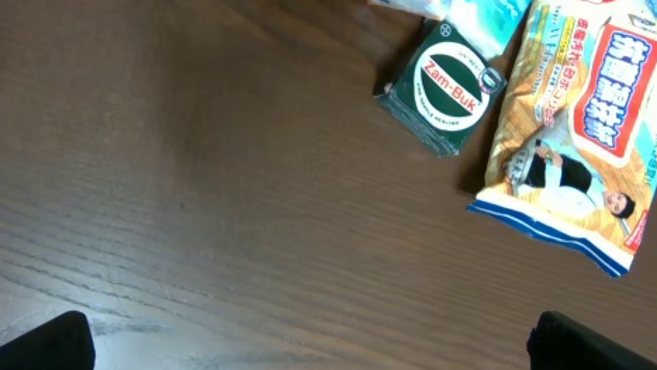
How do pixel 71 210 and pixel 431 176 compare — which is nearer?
pixel 71 210

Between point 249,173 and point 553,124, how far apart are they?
198 mm

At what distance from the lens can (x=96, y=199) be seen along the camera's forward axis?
0.248 metres

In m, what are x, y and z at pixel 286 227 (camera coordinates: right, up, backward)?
(-0.026, -0.026, -0.283)

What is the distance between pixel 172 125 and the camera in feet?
0.853

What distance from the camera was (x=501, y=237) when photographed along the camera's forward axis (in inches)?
13.14

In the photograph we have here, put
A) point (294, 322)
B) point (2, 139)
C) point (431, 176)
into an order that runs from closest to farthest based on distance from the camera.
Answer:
point (2, 139), point (294, 322), point (431, 176)

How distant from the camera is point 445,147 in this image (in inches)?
11.70

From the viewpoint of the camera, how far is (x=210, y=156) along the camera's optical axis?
26.7 cm

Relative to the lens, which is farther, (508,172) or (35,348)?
(508,172)

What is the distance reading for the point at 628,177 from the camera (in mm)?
309

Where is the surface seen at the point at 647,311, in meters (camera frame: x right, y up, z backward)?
(0.258, -0.102, -0.381)

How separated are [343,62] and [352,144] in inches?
2.07

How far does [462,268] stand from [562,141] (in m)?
0.106

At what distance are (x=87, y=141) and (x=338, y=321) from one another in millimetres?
185

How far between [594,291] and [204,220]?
30.1cm

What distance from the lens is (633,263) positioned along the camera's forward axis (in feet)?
1.229

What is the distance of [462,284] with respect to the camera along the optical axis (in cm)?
32.4

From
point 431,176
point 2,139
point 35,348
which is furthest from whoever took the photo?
point 431,176

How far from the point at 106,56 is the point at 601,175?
0.313 metres

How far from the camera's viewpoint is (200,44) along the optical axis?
0.866 feet

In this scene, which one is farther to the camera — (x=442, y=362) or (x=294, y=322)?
(x=442, y=362)

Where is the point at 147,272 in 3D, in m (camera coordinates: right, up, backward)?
(-0.104, -0.050, -0.257)
